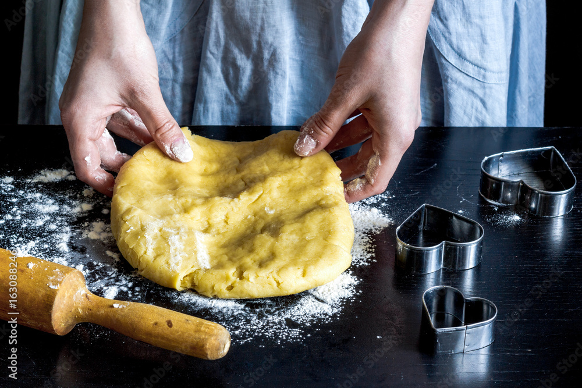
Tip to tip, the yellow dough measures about 7.7 inches.
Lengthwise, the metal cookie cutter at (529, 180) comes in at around 3.4 inches.
